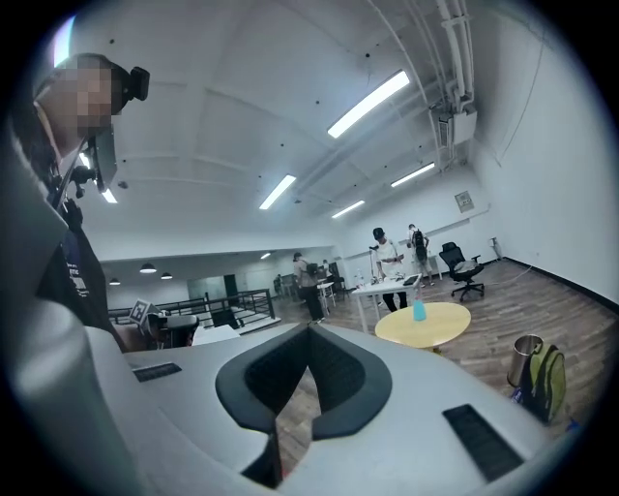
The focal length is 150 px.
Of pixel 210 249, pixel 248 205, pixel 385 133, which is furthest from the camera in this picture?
pixel 248 205

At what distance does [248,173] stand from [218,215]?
1614 mm

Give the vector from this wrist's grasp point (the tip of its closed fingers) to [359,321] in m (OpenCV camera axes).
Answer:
(1.173, 1.572, 2.873)

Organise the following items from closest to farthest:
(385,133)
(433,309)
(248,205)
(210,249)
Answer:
(433,309) < (385,133) < (210,249) < (248,205)

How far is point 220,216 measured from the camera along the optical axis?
407.9cm

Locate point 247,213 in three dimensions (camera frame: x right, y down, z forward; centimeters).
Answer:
(-203.9, -118.8, 467.2)

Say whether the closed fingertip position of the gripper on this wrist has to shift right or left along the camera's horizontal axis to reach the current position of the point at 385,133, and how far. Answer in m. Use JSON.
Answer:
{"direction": "right", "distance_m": 1.860}

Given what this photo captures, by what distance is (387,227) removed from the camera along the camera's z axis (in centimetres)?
550.1

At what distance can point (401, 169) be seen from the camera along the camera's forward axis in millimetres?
3607

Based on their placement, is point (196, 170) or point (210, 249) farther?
point (210, 249)

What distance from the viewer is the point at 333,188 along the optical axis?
4.769 metres

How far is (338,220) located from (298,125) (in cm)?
523.3

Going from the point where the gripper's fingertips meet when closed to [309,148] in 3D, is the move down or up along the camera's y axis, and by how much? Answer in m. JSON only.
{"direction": "up", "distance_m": 2.445}

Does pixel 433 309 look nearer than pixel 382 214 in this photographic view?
Yes

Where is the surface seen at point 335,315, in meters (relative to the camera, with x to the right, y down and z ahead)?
(0.774, 1.854, 3.819)

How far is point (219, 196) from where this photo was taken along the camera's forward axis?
4.017 metres

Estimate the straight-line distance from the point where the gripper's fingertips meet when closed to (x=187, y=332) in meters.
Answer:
0.343

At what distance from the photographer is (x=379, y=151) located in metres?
3.283

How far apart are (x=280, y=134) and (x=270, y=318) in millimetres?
5261

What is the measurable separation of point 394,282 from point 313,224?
16.234ft

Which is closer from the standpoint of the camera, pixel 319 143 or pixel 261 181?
pixel 319 143

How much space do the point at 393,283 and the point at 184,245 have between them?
4.897 metres

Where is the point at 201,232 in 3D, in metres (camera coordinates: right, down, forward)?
(-3.052, -0.482, 3.675)

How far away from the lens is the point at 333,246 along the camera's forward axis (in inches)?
289.38

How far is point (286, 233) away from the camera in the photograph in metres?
5.570

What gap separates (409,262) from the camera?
16.048ft

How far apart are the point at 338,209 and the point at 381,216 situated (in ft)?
6.239
